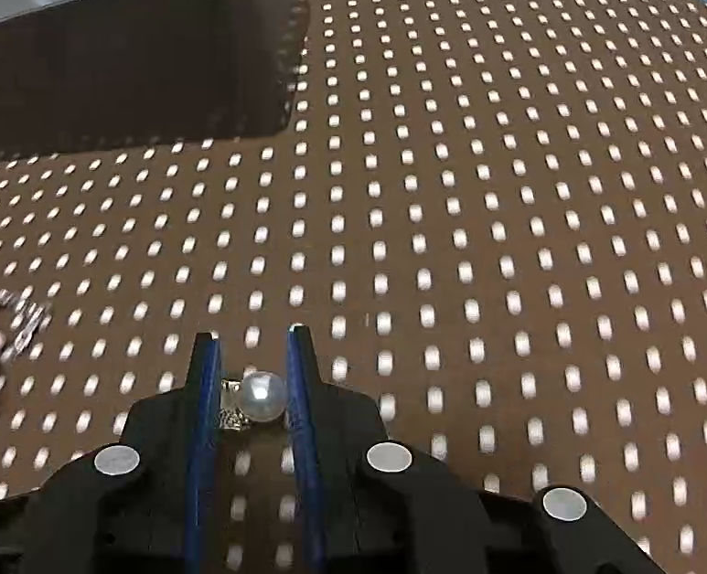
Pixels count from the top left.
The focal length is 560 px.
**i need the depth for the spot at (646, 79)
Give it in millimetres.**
191 millimetres, roughly.

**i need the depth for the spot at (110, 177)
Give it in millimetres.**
198 millimetres, roughly.

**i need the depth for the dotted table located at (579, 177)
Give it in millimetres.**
170 millimetres, roughly.

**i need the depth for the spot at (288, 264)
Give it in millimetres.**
166 millimetres, roughly.

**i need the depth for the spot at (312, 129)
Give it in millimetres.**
197 millimetres, roughly.

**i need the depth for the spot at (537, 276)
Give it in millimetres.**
154 millimetres, roughly.

